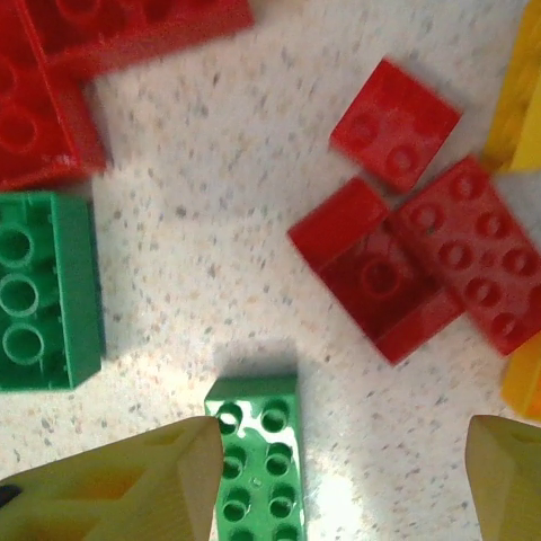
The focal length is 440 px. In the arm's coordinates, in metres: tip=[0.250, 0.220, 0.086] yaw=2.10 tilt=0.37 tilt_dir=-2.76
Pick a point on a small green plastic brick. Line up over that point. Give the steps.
Small green plastic brick: pixel (259, 506)
Going straight down, the gripper lands at: (331, 348)
Offset right in the image ~ -0.027 m
Offset up in the image ~ -0.054 m
Image right, in the arm's axes = (cos(yaw), sin(yaw)) = (cos(2.10), sin(2.10)) = (-0.505, 0.863)
Image up, in the arm's axes = (-sin(yaw), cos(yaw)) = (-0.863, -0.505)
Move = offset right * image right + offset up * image up = -0.027 * (-0.505, 0.863) + (-0.054) * (-0.863, -0.505) = (0.060, 0.004) m
Goal = tip + move = (0.250, 0.220) + (0.060, 0.004) = (0.310, 0.224) m
Distance to move = sqrt(0.060**2 + 0.004**2) = 0.060 m
Lined up before moving (within 0.02 m)? 0.060 >= 0.02, so no
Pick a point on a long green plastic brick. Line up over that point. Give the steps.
Long green plastic brick: pixel (38, 335)
Going straight down, the gripper lands at: (331, 348)
Offset right in the image ~ -0.097 m
Offset up in the image ~ 0.011 m
Image right, in the arm's axes = (cos(yaw), sin(yaw)) = (cos(2.10), sin(2.10)) = (-0.505, 0.863)
Image up, in the arm's axes = (-sin(yaw), cos(yaw)) = (-0.863, -0.505)
Move = offset right * image right + offset up * image up = -0.097 * (-0.505, 0.863) + 0.011 * (-0.863, -0.505) = (0.039, -0.089) m
Goal = tip + move = (0.250, 0.220) + (0.039, -0.089) = (0.289, 0.131) m
Distance to move = sqrt(0.039**2 + (-0.089)**2) = 0.097 m
Lined up before moving (within 0.02 m)? 0.097 >= 0.02, so no
